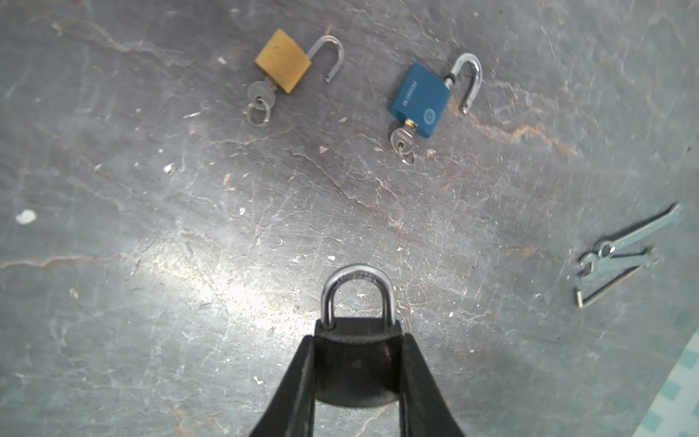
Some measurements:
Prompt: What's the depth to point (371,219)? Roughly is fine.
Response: About 19 centimetres.

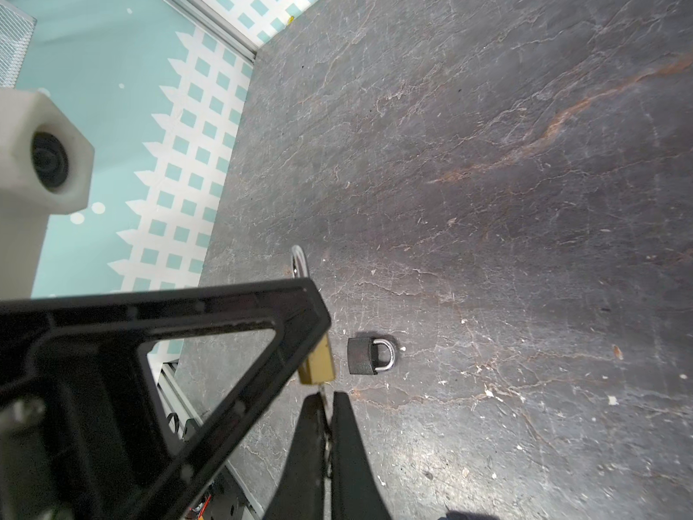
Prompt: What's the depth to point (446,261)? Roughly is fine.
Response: About 25 centimetres.

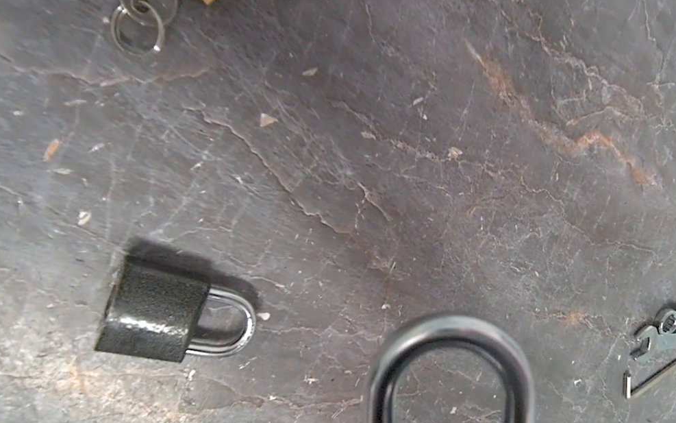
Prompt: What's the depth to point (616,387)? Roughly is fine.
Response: About 32 centimetres.

